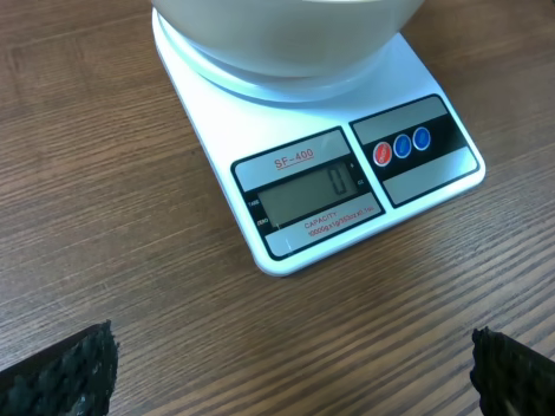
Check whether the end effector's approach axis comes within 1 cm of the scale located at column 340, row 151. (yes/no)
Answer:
No
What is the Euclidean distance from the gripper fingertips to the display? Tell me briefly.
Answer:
Straight-line range from the fingertips to the display: 11 cm.
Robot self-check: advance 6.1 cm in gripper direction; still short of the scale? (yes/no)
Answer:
Yes
